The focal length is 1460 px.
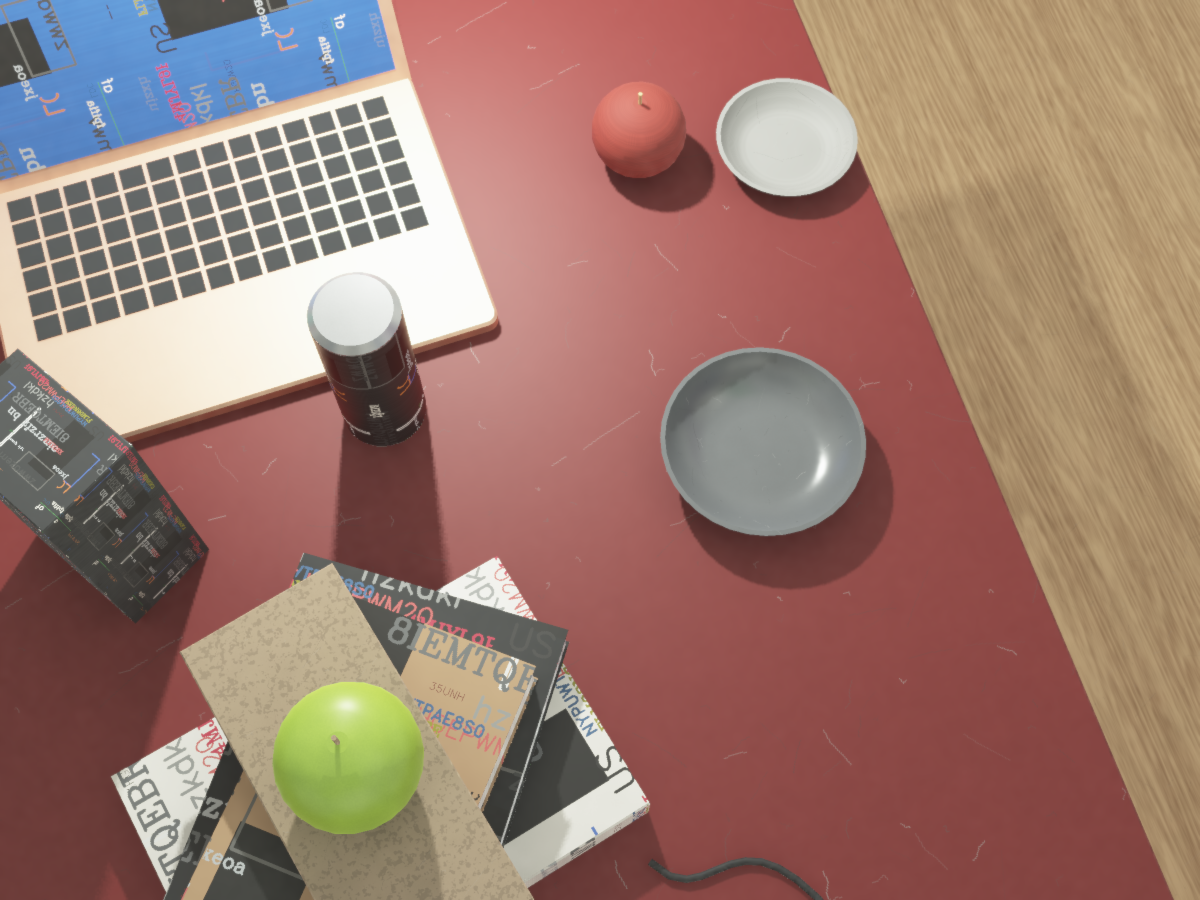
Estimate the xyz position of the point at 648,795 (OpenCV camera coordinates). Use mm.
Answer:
(28, 198, 835)

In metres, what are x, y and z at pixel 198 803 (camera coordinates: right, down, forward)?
(-0.223, 0.196, 0.807)

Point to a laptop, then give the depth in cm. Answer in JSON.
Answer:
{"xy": [213, 197], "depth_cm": 98.1}

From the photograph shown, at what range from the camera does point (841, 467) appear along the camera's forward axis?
90.1 cm

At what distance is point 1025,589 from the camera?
0.884 metres

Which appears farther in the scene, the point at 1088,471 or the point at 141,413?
the point at 1088,471

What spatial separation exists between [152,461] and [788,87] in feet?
1.632

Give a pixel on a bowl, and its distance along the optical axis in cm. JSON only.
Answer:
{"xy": [786, 137], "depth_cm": 101.0}

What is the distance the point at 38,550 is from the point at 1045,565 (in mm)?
1215

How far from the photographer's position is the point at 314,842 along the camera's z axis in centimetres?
72.5

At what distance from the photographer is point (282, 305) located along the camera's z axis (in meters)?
0.948

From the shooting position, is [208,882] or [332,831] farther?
[208,882]

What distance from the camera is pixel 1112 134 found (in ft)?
6.486

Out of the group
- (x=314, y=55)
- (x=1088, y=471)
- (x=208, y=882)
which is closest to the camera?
(x=208, y=882)

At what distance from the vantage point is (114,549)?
79.8cm

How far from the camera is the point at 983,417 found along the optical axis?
5.937 feet

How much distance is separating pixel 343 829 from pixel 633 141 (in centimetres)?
48.6

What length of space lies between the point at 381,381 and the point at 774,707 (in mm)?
298

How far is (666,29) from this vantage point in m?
1.052
